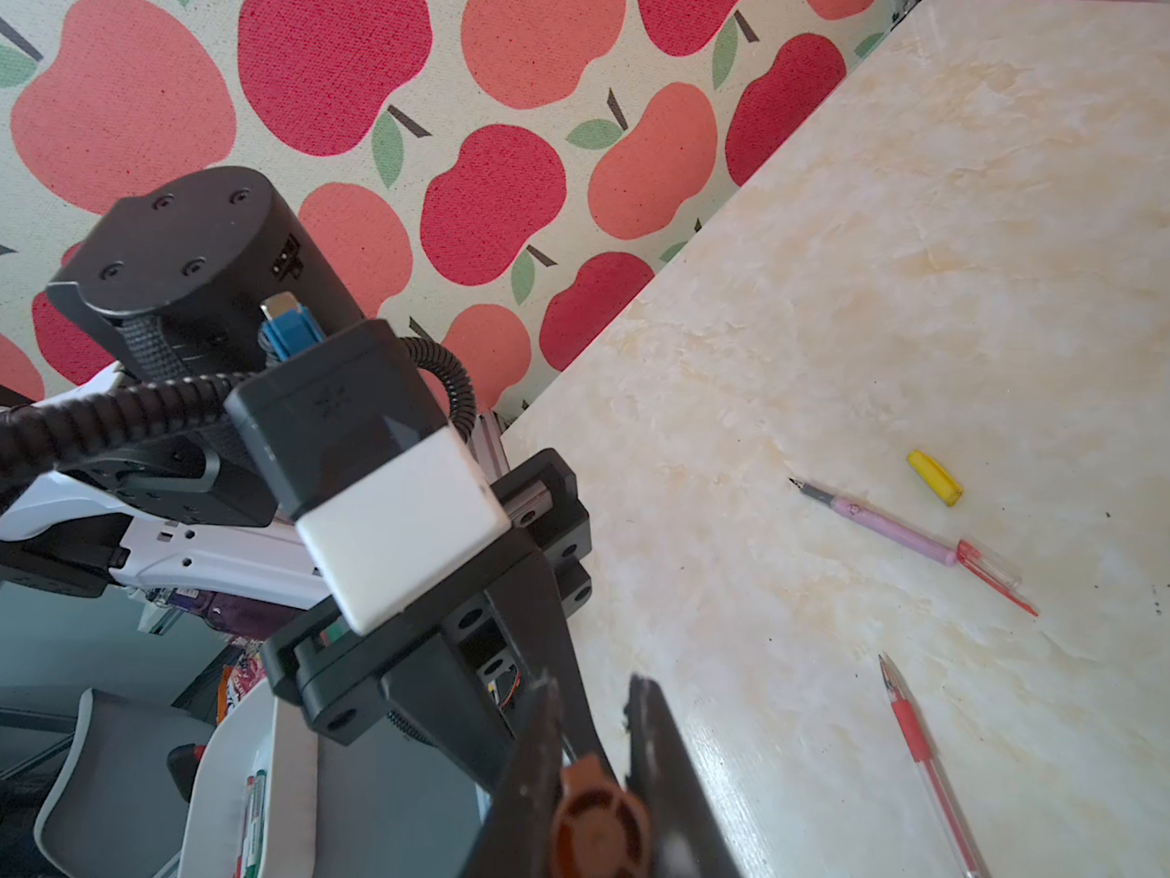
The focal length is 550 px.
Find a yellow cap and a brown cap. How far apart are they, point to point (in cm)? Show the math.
Yellow cap: at (928, 468), depth ≈ 37.9 cm
Brown cap: at (599, 856), depth ≈ 6.4 cm
Gap across the image ≈ 22.9 cm
Depth gap = 37.9 − 6.4 = 31.5 cm
Total distance = √(gap across the image² + depth gap²) = √(22.9² + 31.5²) = 38.9 cm
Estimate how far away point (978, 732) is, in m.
0.309
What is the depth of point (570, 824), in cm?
6.7
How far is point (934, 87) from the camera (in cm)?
55.1
